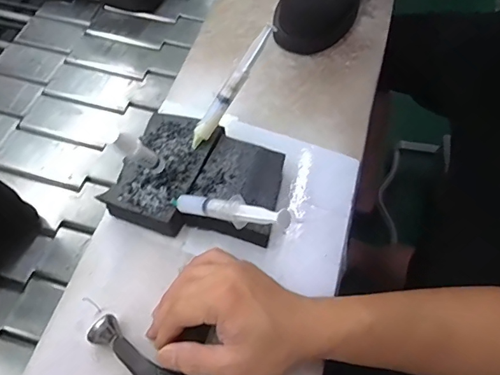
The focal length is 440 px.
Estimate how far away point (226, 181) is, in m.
0.449
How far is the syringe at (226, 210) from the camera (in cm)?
38.1
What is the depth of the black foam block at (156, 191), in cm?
46.8
